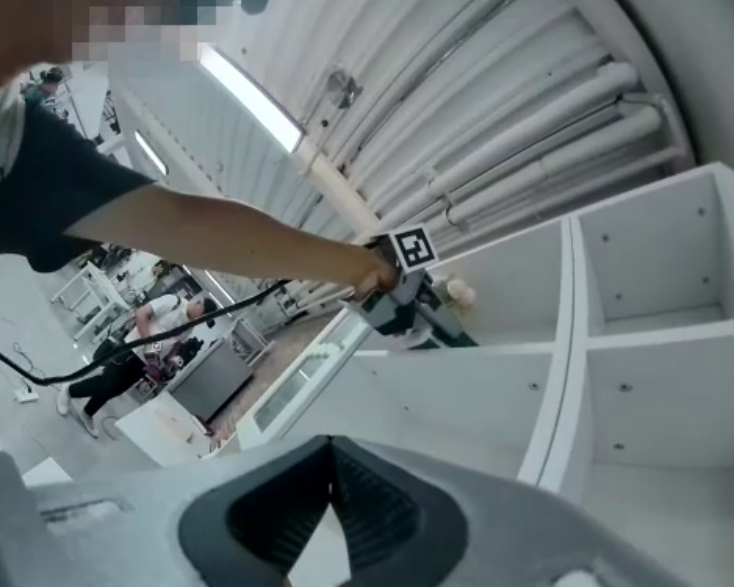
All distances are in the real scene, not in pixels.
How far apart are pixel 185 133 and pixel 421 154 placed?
349.6 centimetres

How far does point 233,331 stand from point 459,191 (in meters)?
3.322

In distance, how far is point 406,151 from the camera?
145.5cm

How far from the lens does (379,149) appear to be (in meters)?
1.542

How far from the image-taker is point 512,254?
48.1cm

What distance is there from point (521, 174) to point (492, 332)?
0.690 m

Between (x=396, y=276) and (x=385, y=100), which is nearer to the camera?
(x=396, y=276)

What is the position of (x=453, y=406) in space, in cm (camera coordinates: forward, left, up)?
(38.9, -15.8, -19.8)

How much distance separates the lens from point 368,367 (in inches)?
19.70

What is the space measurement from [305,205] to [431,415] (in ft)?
7.752

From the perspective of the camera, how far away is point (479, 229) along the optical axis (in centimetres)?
115.3

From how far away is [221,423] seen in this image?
182.4 cm

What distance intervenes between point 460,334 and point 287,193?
2524 mm

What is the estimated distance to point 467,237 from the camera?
122.7cm

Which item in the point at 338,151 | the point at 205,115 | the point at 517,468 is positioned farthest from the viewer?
the point at 205,115

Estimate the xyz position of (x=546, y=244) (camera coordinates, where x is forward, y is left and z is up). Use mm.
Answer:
(418, -356, 100)

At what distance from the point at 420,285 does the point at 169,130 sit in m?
4.771

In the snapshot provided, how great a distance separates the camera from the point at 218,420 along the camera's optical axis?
6.493 ft

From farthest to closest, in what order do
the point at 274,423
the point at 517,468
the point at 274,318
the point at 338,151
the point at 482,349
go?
the point at 274,318, the point at 338,151, the point at 274,423, the point at 517,468, the point at 482,349

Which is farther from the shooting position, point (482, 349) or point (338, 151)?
point (338, 151)

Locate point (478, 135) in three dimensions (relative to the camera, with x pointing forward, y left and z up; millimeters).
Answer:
(1155, -627, 871)

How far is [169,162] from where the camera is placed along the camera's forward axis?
9.482ft

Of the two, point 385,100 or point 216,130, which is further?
point 216,130
